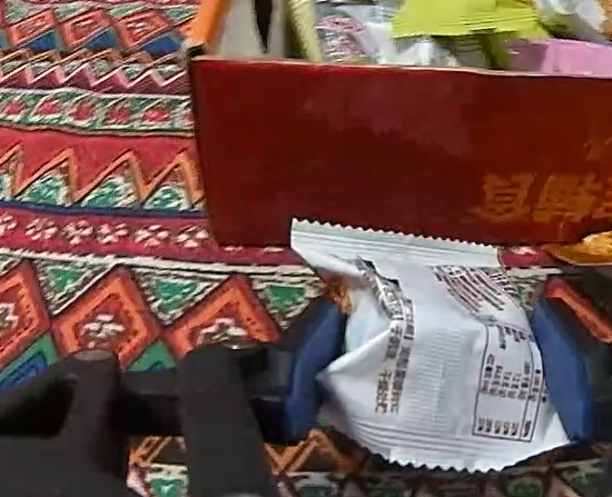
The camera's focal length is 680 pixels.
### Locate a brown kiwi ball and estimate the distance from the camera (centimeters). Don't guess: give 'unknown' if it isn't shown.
unknown

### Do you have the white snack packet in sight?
Yes.

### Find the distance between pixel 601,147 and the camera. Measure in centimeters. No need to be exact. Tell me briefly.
Along the camera's viewing axis, pixel 601,147 is 19 centimetres out.

